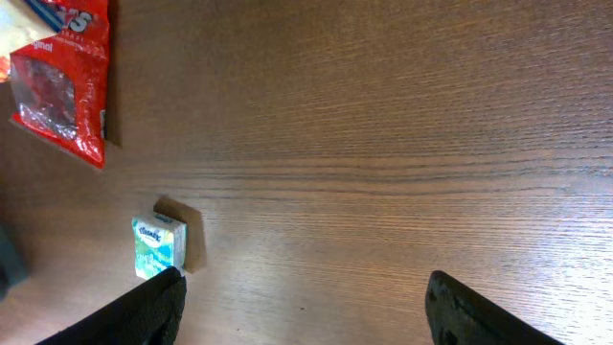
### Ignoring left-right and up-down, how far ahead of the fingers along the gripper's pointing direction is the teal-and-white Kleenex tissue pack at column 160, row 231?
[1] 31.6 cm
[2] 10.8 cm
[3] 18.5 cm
[3] 18.5 cm

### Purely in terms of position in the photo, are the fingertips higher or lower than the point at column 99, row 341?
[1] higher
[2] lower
[1] higher

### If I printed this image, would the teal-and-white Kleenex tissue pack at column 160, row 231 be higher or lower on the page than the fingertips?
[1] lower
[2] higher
[2] higher

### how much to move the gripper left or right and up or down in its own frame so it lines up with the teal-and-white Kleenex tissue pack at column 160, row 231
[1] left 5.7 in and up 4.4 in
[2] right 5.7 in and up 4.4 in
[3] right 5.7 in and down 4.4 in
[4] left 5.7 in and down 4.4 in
[4] left 5.7 in and down 4.4 in

